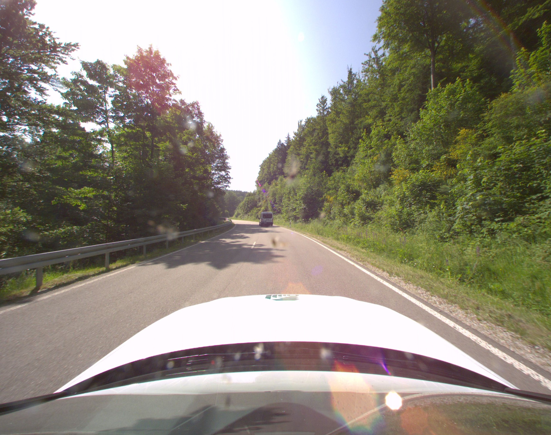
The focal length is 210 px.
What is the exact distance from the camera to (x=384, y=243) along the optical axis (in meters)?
10.1

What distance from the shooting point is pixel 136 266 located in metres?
6.82

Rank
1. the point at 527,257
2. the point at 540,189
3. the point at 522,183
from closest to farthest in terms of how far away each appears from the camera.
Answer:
the point at 527,257
the point at 540,189
the point at 522,183

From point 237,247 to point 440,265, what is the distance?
833 centimetres

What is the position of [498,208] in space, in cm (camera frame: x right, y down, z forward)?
(787, -28, 741)

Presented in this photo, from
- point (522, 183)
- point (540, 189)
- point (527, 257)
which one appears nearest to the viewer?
point (527, 257)

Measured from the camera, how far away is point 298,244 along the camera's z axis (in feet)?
38.6

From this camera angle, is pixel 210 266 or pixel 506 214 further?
pixel 506 214

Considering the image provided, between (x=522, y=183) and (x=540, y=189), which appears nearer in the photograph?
(x=540, y=189)

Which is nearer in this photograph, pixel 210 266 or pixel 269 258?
pixel 210 266

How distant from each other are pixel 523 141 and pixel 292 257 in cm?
985

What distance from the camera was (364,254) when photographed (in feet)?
25.9

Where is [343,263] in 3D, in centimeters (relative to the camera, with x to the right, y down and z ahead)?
(211, 152, 678)

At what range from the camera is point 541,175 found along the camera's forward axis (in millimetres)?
6370

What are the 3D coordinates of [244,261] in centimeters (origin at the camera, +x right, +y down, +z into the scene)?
(-122, 157, 718)

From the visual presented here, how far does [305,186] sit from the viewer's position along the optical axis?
32833 mm

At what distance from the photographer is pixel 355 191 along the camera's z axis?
2323 centimetres

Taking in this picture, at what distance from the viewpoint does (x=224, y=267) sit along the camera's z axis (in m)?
6.48

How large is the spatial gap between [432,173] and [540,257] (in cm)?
963

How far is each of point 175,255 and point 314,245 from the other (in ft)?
22.1

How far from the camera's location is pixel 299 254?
8447mm

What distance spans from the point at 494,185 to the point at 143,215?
1847 cm

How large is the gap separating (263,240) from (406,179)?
35.0ft
